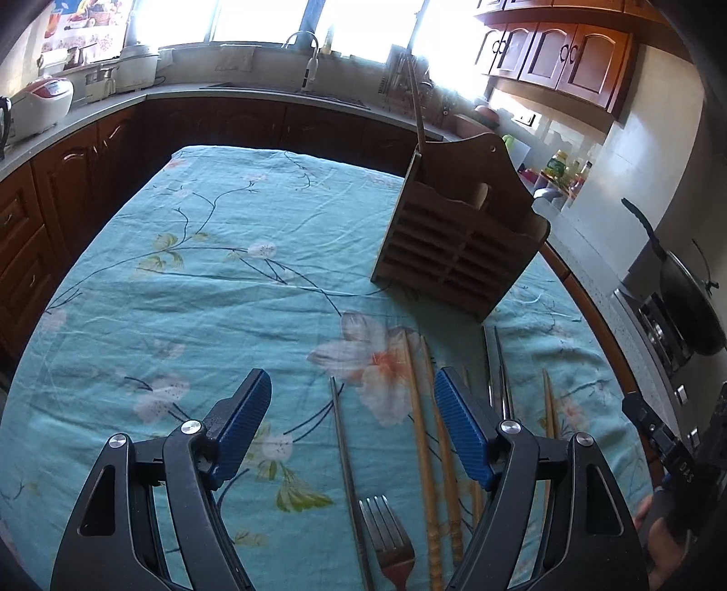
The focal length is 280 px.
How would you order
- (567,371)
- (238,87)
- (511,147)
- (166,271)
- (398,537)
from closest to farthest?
1. (398,537)
2. (166,271)
3. (567,371)
4. (511,147)
5. (238,87)

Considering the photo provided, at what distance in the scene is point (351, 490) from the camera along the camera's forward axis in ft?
0.482

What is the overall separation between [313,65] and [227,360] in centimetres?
159.6

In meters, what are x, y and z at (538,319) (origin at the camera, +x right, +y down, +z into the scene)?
(0.268, 0.030, 0.333)

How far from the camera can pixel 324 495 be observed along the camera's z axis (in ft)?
0.462

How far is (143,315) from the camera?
187mm

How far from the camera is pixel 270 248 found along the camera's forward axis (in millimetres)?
286

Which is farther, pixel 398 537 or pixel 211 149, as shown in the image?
pixel 211 149

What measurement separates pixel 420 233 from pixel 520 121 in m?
1.686

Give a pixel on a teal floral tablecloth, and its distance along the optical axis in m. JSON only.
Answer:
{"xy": [218, 291], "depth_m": 0.228}

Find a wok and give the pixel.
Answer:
(691, 305)

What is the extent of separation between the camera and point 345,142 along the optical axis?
1.107 meters

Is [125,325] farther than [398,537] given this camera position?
Yes

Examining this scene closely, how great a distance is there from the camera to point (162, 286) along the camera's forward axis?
0.692ft

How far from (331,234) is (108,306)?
25.9cm

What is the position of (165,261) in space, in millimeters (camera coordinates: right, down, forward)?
(-182, -36, 232)

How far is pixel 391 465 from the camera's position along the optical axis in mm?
165

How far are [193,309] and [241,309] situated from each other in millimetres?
42

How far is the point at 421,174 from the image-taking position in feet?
0.822
